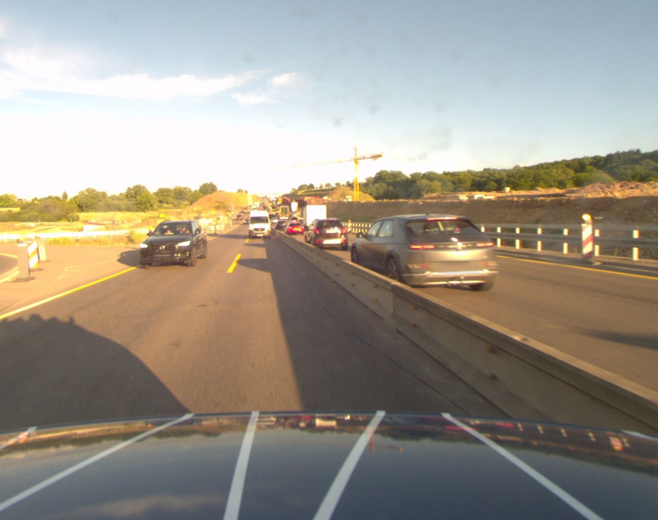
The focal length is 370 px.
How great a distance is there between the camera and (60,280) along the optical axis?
1094 cm

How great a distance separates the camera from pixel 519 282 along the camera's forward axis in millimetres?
6564

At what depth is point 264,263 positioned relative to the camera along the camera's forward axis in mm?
14899

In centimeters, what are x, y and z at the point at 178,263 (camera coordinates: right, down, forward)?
(-522, 14, 1204)

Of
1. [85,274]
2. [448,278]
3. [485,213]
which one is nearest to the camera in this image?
[448,278]

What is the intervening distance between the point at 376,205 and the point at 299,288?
60.3 m

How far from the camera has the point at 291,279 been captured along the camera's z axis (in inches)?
420

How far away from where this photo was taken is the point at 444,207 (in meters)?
43.8

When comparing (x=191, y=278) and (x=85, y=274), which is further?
(x=85, y=274)

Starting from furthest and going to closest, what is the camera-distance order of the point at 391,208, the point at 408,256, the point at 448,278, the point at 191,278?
the point at 391,208 → the point at 191,278 → the point at 408,256 → the point at 448,278

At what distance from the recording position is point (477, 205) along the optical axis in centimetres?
3761

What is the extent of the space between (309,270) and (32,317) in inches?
311

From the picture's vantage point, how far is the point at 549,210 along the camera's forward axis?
93.8 ft

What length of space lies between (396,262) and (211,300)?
3.87 m

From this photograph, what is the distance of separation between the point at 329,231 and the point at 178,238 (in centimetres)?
715

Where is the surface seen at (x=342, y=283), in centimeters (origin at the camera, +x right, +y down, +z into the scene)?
(21, 50, 857)

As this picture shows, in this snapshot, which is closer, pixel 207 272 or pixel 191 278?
pixel 191 278

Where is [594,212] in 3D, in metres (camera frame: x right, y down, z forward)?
(14.89, -2.93, 24.82)

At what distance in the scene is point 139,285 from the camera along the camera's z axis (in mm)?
9749

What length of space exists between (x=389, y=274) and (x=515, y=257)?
2.31 metres

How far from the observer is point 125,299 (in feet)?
25.9

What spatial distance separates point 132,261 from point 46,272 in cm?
401

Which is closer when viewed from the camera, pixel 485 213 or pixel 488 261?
pixel 488 261
